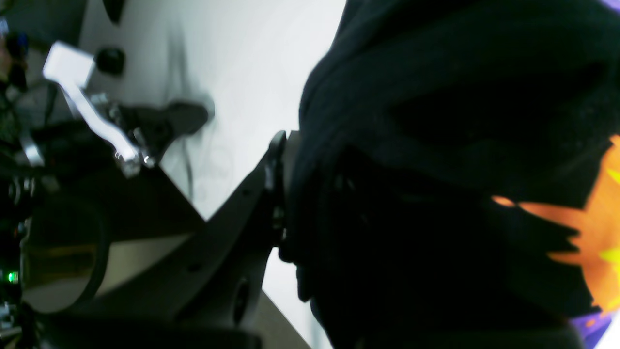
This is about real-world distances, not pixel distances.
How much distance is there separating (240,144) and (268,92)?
72mm

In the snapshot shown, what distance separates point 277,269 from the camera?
10.65 inches

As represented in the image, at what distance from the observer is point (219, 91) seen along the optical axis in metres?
0.352

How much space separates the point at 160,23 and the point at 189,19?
11.2cm

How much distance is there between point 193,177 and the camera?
385 mm

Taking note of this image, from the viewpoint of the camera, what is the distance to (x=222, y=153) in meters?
0.343

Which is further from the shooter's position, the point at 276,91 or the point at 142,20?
the point at 142,20

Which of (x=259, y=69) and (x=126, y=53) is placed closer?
(x=259, y=69)

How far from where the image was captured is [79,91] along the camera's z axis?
0.803 ft

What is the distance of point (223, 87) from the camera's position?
347 millimetres

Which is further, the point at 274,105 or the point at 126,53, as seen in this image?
the point at 126,53

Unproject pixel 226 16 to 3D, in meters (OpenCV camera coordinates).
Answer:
(-0.111, -0.209, 0.350)

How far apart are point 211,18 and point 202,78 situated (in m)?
0.084

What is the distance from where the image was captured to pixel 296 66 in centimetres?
26.7

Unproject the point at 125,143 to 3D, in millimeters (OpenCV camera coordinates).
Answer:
(-170, -29, 242)

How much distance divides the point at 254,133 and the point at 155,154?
0.349 feet

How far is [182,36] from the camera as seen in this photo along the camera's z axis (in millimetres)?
428

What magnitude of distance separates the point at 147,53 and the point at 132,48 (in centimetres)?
9.0

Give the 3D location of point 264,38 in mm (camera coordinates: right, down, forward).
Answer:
(-52, -154, 300)

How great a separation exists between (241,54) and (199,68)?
3.98 inches

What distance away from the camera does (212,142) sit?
359 mm
